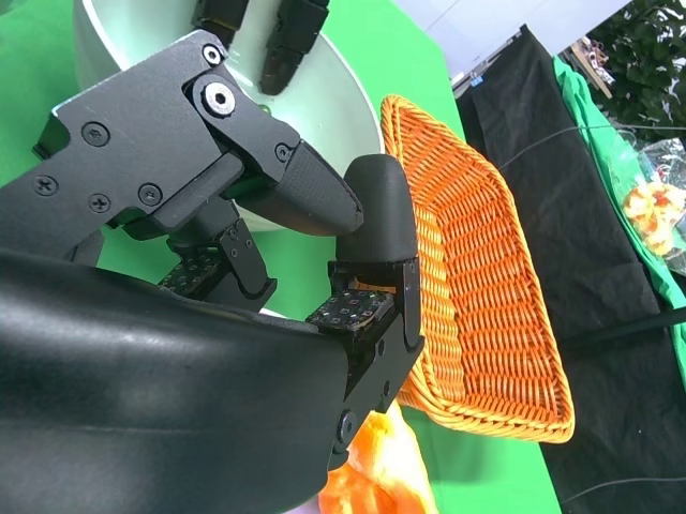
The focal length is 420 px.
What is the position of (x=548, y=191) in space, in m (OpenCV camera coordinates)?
(0.444, -0.143, 0.914)

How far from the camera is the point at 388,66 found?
2.001ft

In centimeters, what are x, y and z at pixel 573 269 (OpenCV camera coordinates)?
(45.9, 2.7, 83.7)

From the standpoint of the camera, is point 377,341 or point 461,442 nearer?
point 377,341

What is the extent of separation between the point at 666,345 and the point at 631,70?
3.77 metres

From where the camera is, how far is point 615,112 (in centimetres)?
343.4

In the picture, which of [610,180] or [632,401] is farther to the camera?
[610,180]

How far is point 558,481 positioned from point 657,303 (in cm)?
36.3

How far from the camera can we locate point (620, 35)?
3.63 metres

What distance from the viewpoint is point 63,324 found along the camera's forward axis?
0.06m

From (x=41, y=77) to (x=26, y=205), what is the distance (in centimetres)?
25.4

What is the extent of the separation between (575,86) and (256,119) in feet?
3.58

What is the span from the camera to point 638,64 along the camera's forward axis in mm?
3458

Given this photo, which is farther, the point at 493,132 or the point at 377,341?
the point at 493,132

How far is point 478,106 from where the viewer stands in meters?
1.09

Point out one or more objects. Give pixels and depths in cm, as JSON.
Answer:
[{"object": "basket", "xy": [481, 301], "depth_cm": 42.3}]

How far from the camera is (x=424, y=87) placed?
0.67 m

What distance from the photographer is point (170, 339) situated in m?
0.07
